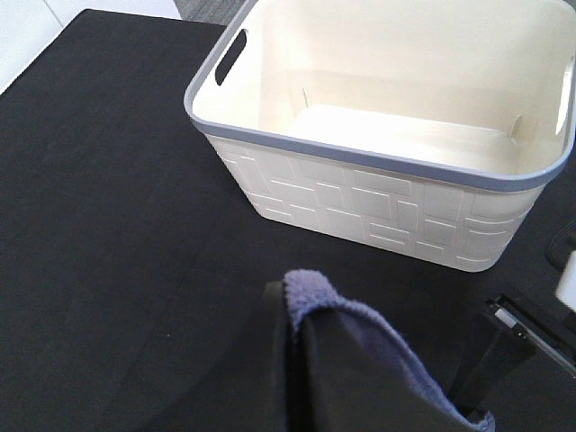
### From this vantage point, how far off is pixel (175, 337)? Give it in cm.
54.4

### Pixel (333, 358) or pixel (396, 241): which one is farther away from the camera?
pixel (396, 241)

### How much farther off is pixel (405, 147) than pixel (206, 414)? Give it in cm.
56.4

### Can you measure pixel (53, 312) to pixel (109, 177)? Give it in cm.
21.7

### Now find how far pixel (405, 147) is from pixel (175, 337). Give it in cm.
39.6

